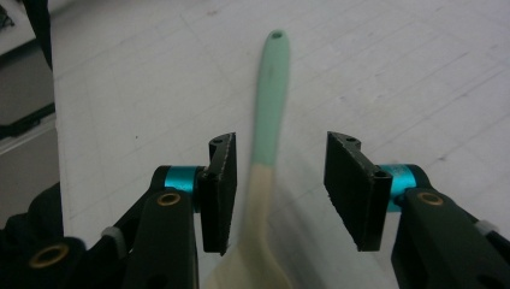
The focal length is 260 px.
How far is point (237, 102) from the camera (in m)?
0.16
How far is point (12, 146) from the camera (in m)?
1.25
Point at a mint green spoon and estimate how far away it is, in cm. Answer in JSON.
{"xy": [248, 269], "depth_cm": 11.2}
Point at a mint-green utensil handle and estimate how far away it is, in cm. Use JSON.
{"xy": [273, 70], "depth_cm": 16.8}
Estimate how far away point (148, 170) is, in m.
0.15
